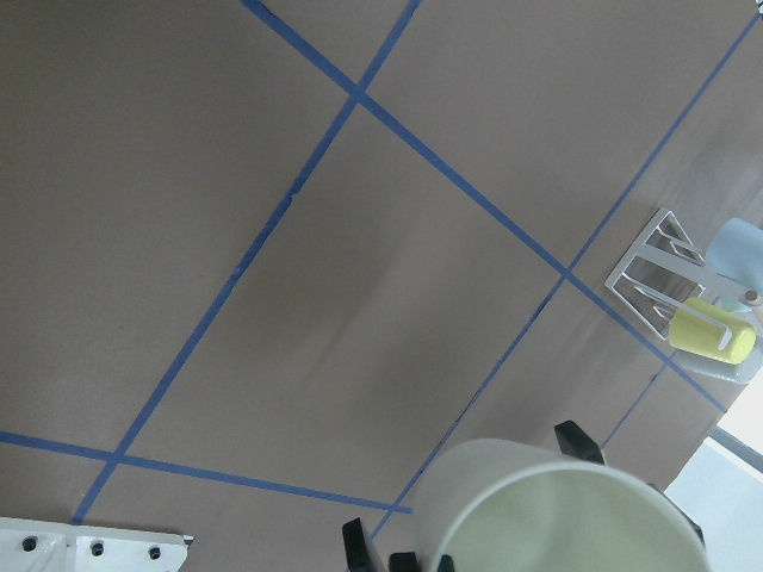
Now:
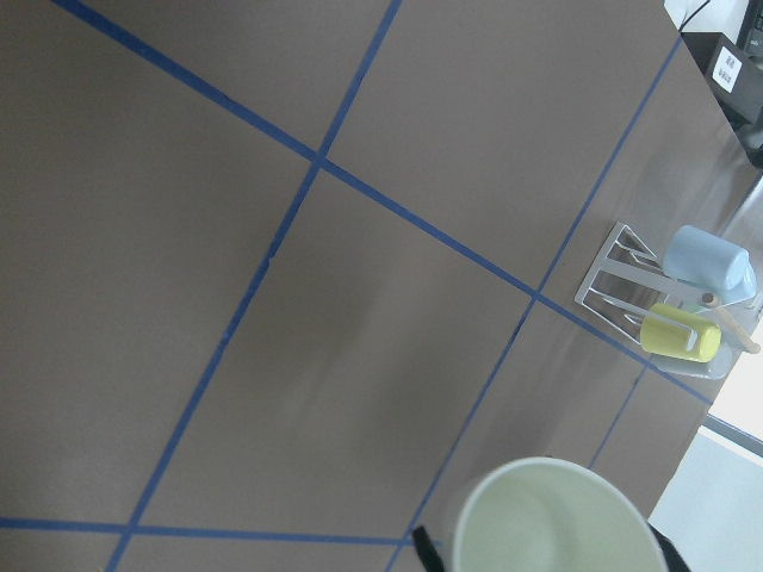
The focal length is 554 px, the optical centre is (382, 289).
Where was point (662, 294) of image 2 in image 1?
[697, 288]
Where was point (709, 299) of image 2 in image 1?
[753, 297]
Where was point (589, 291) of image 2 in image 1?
[621, 276]
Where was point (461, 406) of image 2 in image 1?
[472, 379]
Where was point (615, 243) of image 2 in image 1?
[656, 229]
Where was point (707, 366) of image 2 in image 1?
[736, 369]
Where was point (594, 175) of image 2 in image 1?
[645, 153]
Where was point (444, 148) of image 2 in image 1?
[492, 99]
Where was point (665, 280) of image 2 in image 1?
[704, 273]
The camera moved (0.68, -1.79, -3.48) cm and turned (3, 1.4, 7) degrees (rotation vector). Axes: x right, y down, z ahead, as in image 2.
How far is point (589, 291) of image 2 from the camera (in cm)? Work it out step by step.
Match in image 1: (621, 276)
Lens distortion: small
With the camera's turn undone = (621, 276) rotated by (-3, -1.4, -7) degrees = (603, 277)
Disparity in x = 603 - 589 = 14 px
Pixels from centre = 603 - 382 = 221 px
Depth = (focal length × move right - pixels from centre × move ahead) / disparity = (554 × 0.68 - 221 × (-3.48)) / 14 = (376.72 - (-769.08)) / 14 = 1145.8 / 14 = 81.8 cm
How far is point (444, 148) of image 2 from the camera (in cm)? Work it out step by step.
Match in image 1: (492, 99)
Lens distortion: small
With the camera's turn undone = (492, 99) rotated by (-3, -1.4, -7) degrees = (455, 121)
Disparity in y = 121 - 148 = -27 px
Pixels from centre = 121 - 289 = -168 px
Depth = (focal length × move down - pixels from centre × move ahead) / disparity = (554 × (-1.79) - (-168) × (-3.48)) / (-27) = (-991.66 - 584.64) / (-27) = -1576.3 / (-27) = 58.4 cm
